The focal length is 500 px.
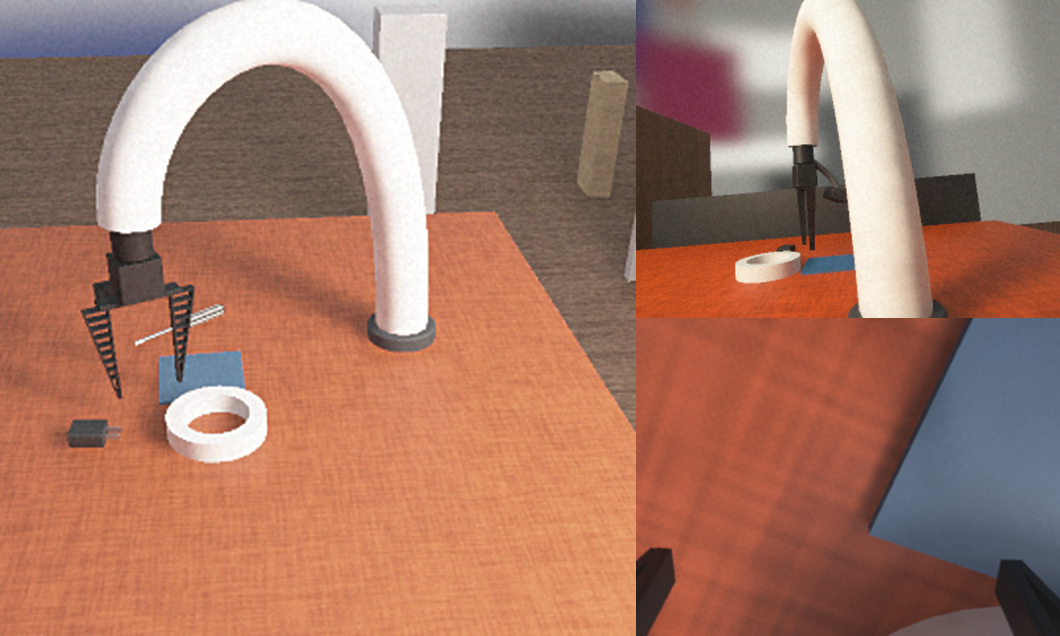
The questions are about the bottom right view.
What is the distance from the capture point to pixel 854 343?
0.11 m

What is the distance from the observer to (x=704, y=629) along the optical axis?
142 mm

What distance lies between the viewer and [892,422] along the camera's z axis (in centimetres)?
11.6

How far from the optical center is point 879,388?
113mm

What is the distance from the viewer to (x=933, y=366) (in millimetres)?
111

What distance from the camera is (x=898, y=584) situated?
13.6 centimetres

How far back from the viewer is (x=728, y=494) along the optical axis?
124mm

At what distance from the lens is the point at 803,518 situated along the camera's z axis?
12.7 cm
